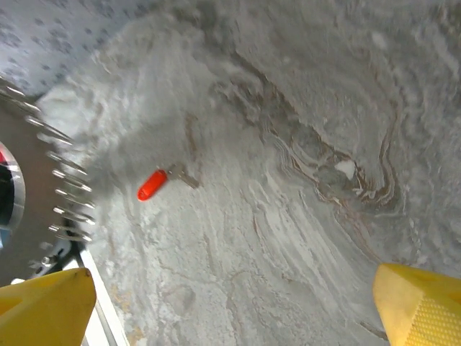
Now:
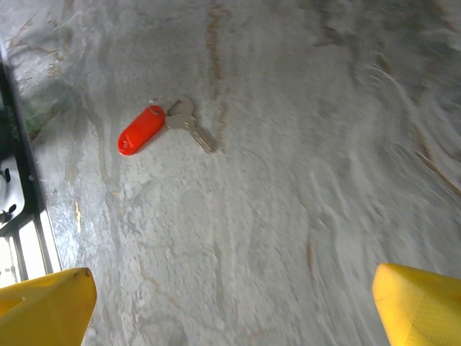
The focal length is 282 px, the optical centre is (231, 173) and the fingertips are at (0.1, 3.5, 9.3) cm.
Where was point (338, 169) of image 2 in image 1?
[262, 181]
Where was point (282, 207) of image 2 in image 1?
[238, 206]
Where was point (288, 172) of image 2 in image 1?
[238, 189]
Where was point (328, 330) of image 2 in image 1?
[270, 260]
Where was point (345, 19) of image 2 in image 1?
[254, 115]
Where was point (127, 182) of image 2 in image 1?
[145, 215]
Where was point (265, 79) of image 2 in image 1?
[220, 147]
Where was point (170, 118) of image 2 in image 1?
[169, 174]
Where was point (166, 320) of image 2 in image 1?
[180, 288]
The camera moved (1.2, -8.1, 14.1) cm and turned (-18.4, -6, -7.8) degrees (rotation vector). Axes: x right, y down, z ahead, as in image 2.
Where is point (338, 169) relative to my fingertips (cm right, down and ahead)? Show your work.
Match in image 1: (262, 181)
Lens distortion: small
Without the rotation = (262, 181) rotated by (18.4, 6, 7.8) degrees = (299, 94)
Parallax in y = 94 − 169 = -75 px
Pixels from centre = 94 − 173 = -79 px
Depth = (focal length × move down − pixels from centre × move ahead) / parallax = (282 × (-8.1) − (-79) × 14.1) / (-75) = (-2284.2 − (-1113.9)) / (-75) = -1170.3 / (-75) = 15.6 cm
Right of the camera = (x − centre x) × depth / focal length = (338 − 231) × 15.6 / 282 = 5.9 cm
Down from the camera = (y − centre y) × depth / focal length = (169 − 173) × 15.6 / 282 = -0.2 cm
Offset = (right, down, depth) − fingertips = (5.9, -0.2, 15.6) − (0.1, 3.5, 9.3) = (5.8, -3.7, 6.3) cm
Between the fingers? no
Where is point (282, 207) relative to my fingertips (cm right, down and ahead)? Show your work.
Match in image 1: (238, 206)
Lens distortion: small
Without the rotation = (238, 206) rotated by (18.4, 6, 7.8) degrees = (270, 117)
Parallax in y = 117 − 207 = -90 px
Pixels from centre = 117 − 173 = -56 px
Depth = (focal length × move down − pixels from centre × move ahead) / parallax = (282 × (-8.1) − (-56) × 14.1) / (-90) = (-2284.2 − (-789.6)) / (-90) = -1494.6 / (-90) = 16.6 cm
Right of the camera = (x − centre x) × depth / focal length = (282 − 231) × 16.6 / 282 = 3.0 cm
Down from the camera = (y − centre y) × depth / focal length = (207 − 173) × 16.6 / 282 = 2.0 cm
Offset = (right, down, depth) − fingertips = (3.0, 2.0, 16.6) − (0.1, 3.5, 9.3) = (2.9, -1.5, 7.3) cm
Between the fingers? no
